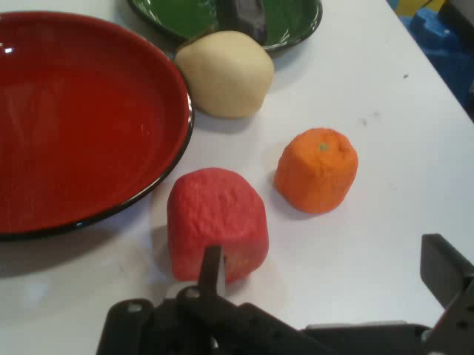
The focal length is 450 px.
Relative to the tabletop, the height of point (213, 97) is 2.9 centimetres.
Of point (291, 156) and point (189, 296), point (291, 156) is lower.
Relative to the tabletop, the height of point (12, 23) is 3.8 centimetres.
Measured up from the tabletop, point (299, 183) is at 2.7 centimetres.
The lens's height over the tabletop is 28.3 centimetres.
